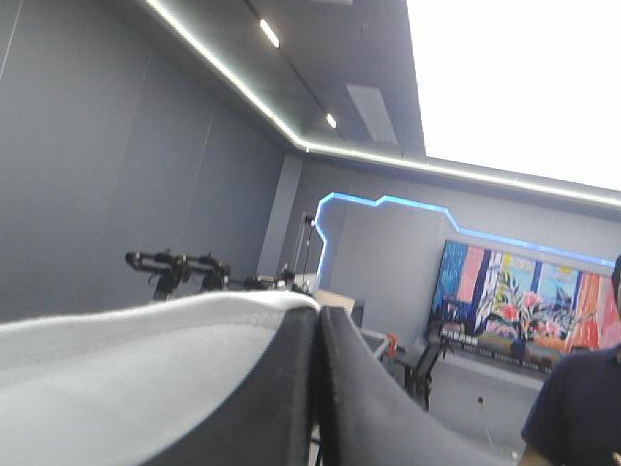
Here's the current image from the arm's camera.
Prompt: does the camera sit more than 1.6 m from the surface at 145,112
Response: Yes

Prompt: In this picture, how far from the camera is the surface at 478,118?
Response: It's 2.96 m away.

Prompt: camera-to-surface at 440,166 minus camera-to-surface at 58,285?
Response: 1.35 m more distance.

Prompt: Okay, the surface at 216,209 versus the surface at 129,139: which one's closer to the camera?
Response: The surface at 129,139 is nearer the lens.

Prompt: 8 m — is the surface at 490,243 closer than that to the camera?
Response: Yes

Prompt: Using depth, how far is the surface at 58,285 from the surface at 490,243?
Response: Looks like 3.91 m.

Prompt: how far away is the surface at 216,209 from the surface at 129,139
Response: Roughly 1.27 m.

